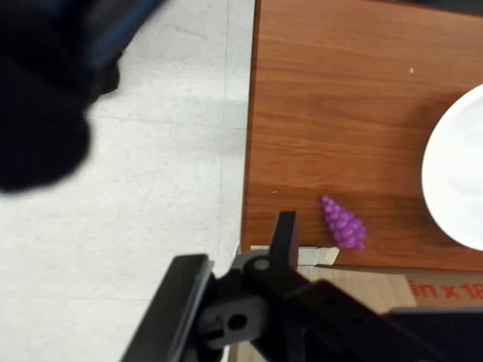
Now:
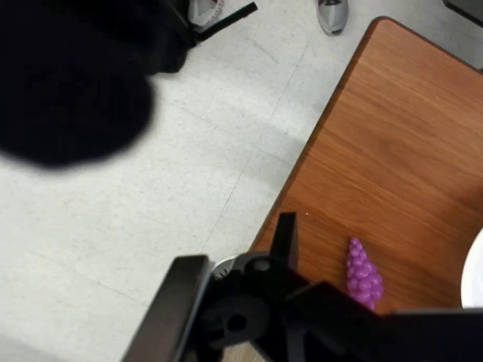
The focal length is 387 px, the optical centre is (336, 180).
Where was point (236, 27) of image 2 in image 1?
[152, 20]
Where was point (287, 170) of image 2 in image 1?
hidden
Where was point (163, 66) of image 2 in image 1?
[102, 89]
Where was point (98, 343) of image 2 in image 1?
hidden
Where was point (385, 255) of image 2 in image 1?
[357, 198]
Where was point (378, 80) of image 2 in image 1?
[284, 47]
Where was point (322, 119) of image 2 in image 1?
[251, 103]
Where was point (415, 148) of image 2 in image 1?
[345, 95]
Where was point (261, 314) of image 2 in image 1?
on the gripper
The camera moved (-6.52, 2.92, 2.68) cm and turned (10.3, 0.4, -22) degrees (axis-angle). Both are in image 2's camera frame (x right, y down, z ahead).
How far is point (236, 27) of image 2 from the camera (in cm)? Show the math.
In image 1: (152, 20)
Lens distortion: small
Corrected for the turn = (152, 20) rotated by (-10.3, -0.4, 22) degrees = (217, 42)
Disparity in x = 217 − 236 = -19 px
Pixels from centre = 217 − 336 = -119 px
Depth = (focal length × move right − pixels from centre × move ahead) / disparity = (387 × (-6.52) − (-119) × 2.68) / (-19) = (-2523.24 − (-318.92)) / (-19) = -2204.32 / (-19) = 116.0 cm
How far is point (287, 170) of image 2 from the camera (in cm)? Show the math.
In image 1: hidden, so can't triangulate
Estimated depth ≈ 120.6 cm
